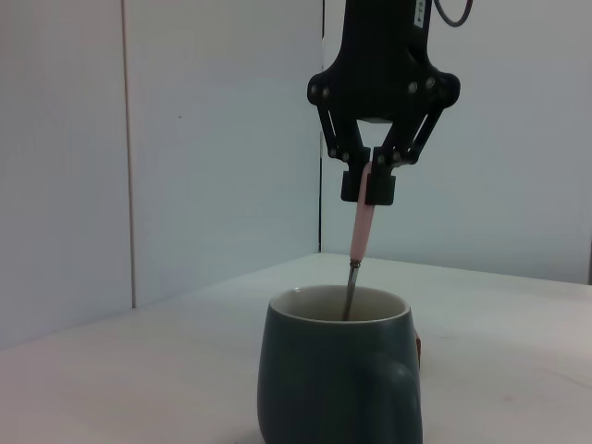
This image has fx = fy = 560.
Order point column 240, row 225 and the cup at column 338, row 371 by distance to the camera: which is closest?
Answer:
That's the cup at column 338, row 371.
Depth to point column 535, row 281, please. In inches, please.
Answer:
The camera is 30.1 in from point column 535, row 281.
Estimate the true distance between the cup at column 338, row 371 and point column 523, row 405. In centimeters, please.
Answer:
Somewhere around 19.8 cm.
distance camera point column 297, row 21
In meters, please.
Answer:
Point column 297, row 21 sits about 0.857 m away.
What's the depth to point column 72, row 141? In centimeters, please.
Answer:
That's 53.9 cm.
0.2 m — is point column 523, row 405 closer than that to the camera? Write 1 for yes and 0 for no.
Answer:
0
